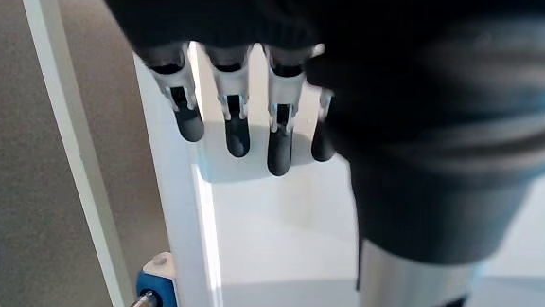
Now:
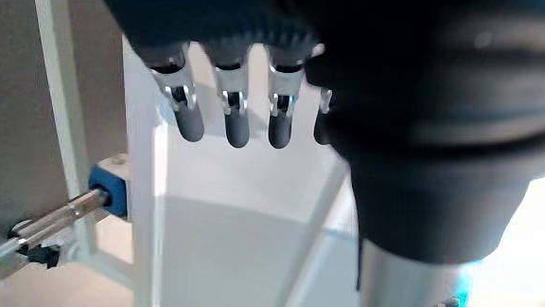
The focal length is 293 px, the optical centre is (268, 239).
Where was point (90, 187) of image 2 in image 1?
[138, 294]
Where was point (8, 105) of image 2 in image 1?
[47, 233]
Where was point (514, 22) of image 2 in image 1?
on the gripper
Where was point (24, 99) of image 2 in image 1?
[60, 224]
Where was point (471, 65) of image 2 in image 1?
on the gripper
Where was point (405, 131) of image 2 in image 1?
on the gripper
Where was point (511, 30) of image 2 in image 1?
on the gripper
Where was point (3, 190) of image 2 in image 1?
out of view
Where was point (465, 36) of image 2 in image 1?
on the gripper
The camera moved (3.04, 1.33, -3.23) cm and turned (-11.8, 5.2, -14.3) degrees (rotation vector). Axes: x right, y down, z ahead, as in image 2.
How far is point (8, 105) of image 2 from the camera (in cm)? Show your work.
In image 1: (47, 233)
Lens distortion: small
With the camera's turn undone = (47, 233) rotated by (11.8, -5.2, 14.3) degrees = (8, 103)
Shift in y = 103 - 105 = -2 px, too small to triangulate
Depth ≈ 47.1 cm
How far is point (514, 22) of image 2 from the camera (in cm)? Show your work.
In image 1: it moves with the camera, so can't triangulate
Depth ≈ 3.9 cm
